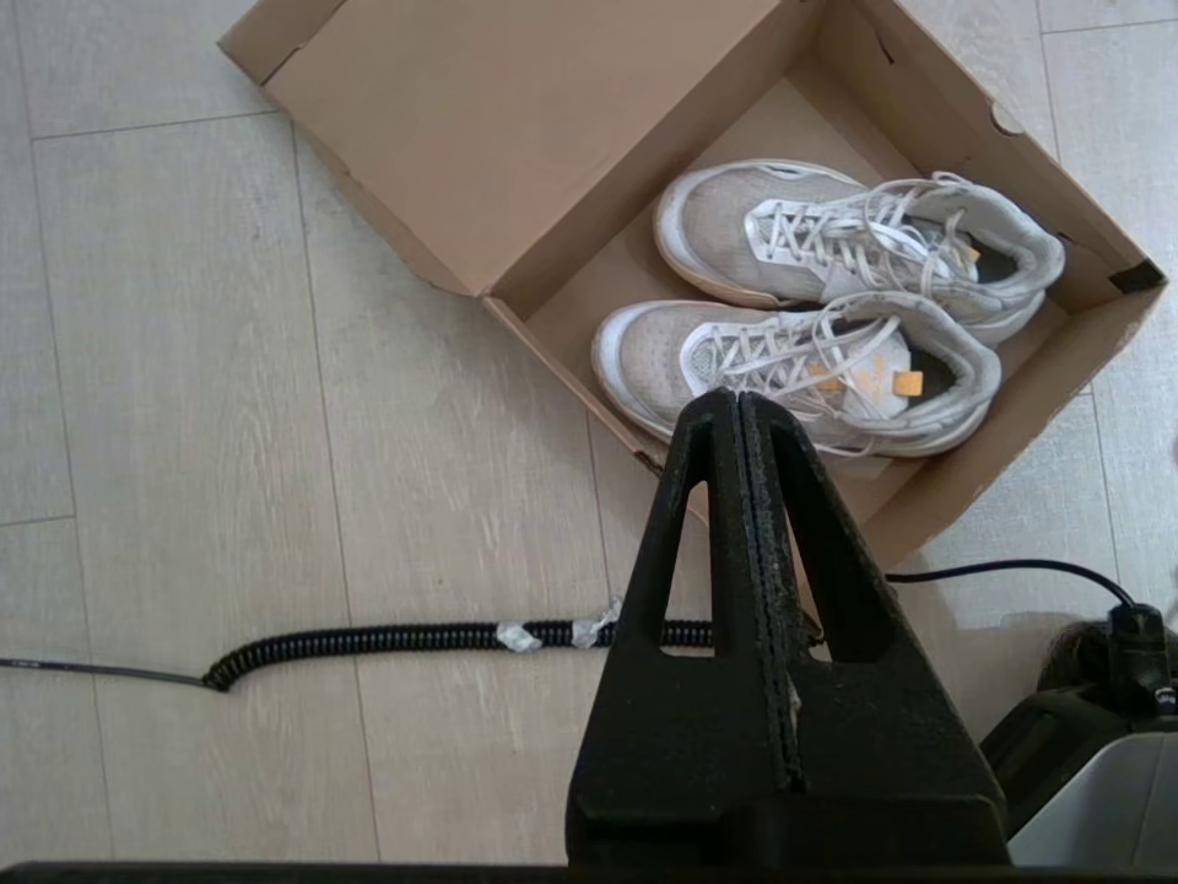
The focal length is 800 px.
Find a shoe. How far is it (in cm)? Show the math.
Location: (778, 235)
Edge pixels: (658, 209), (1059, 274)
Size in pixels = √((1059 - 658)² + (274 - 209)²) = 406 px
Physical size ≈ 28.6 cm
Distance = focal length × physical size / size in pixels = 800 × 28.6 / 406 = 56.4 cm
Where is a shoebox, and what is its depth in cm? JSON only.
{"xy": [504, 120], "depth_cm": 53.2}
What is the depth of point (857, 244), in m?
0.567
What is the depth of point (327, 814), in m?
0.623
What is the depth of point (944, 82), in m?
0.554
